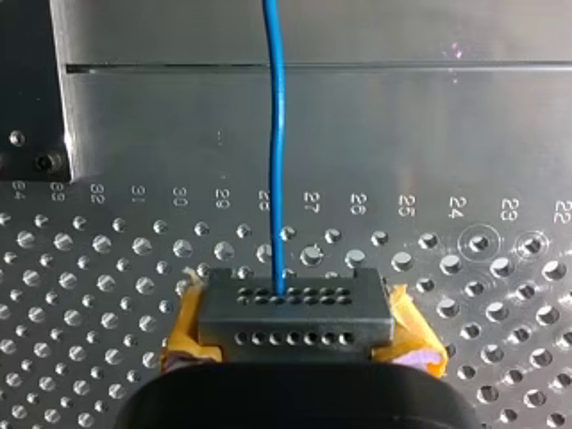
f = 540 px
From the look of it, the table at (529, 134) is 209 mm from the camera.
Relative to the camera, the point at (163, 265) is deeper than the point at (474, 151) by 41 mm.
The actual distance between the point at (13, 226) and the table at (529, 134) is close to 235 mm.
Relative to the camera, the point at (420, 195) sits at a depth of 222 mm.
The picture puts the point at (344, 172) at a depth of 226 mm.
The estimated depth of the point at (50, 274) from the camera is 265 mm.
